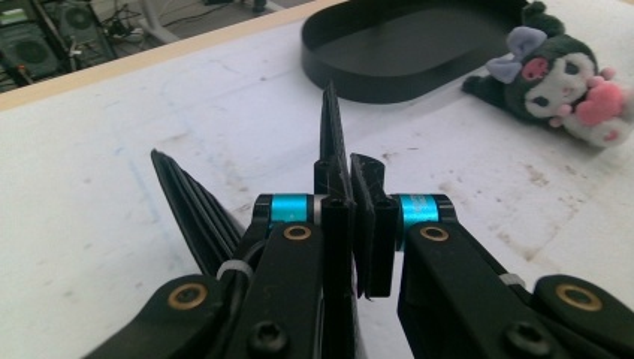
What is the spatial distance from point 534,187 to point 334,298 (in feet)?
0.740

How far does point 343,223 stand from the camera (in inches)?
3.47

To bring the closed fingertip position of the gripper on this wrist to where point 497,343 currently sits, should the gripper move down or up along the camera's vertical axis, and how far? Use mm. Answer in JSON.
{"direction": "down", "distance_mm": 16}

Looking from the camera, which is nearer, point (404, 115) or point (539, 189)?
point (539, 189)

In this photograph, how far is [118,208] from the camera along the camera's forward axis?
0.232 metres

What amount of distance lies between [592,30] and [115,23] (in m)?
1.914

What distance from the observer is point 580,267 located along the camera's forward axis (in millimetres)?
204

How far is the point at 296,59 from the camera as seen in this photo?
35.9cm

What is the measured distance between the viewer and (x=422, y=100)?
31.1cm

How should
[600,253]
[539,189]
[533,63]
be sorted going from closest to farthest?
[600,253], [539,189], [533,63]

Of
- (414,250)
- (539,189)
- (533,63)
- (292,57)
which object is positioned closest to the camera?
(414,250)

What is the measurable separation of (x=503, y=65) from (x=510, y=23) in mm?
176

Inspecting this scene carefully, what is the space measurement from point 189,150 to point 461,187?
21.8cm

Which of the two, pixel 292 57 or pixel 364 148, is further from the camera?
pixel 292 57

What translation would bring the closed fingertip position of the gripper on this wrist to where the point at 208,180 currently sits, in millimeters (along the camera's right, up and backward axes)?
(-93, 7, -135)

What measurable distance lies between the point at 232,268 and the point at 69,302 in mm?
182

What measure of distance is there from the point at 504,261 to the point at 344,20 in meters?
0.316

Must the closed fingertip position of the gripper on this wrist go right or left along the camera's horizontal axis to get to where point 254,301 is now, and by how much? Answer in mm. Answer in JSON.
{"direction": "left", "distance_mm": 20}

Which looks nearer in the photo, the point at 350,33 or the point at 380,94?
the point at 380,94

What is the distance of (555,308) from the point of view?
55 millimetres

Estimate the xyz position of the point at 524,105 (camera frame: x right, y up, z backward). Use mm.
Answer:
(178, 64, -277)

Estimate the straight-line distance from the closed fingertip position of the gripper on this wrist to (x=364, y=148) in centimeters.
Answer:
16.3

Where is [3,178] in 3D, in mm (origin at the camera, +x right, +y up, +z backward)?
(-242, 1, -249)

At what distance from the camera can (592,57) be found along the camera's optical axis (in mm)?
256

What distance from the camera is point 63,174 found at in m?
0.252

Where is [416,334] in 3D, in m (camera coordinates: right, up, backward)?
(0.023, -0.035, -0.073)

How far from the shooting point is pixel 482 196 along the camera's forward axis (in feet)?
0.783
